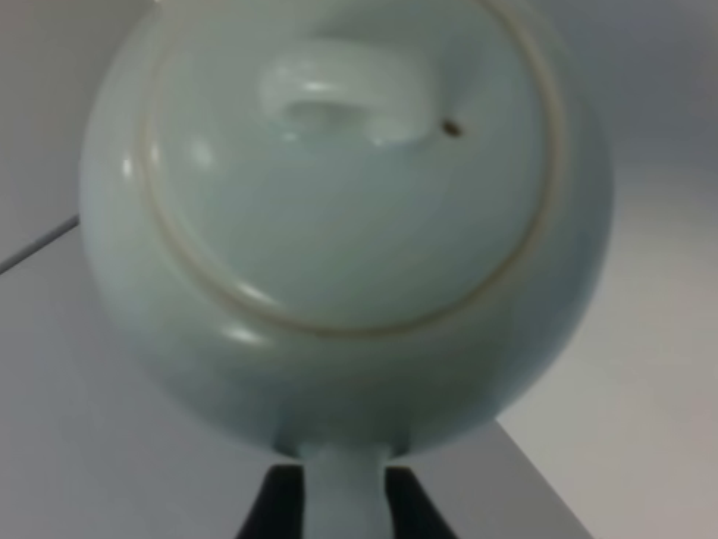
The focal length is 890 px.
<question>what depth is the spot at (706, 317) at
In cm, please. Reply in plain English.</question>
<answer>The z-distance from the camera to the spot at (706, 317) is 23 cm.</answer>
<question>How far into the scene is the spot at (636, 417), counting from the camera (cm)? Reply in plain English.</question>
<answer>From where the picture was taken, the spot at (636, 417) is about 28 cm away.</answer>
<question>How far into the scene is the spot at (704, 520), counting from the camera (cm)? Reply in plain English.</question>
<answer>Along the camera's viewing axis, the spot at (704, 520) is 28 cm out.</answer>
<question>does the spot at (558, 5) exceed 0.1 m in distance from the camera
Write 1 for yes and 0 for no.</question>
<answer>1</answer>
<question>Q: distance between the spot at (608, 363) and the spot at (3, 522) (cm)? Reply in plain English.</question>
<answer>Measured point to point, the spot at (608, 363) and the spot at (3, 522) are 30 cm apart.</answer>
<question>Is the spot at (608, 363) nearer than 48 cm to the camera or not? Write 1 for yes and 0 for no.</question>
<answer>1</answer>
